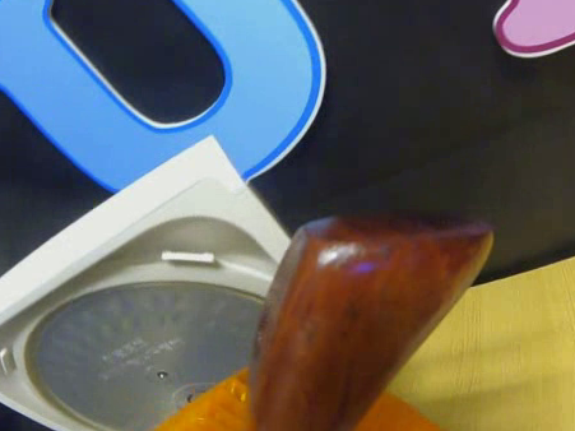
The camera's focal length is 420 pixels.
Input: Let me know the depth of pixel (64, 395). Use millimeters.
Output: 201
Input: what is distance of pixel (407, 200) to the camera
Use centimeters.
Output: 37.4
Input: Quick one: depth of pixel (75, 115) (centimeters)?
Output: 32.6
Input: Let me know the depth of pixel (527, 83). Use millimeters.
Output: 263
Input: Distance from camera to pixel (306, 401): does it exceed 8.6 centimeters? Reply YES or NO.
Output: NO.
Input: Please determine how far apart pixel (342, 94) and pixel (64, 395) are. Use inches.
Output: 12.0
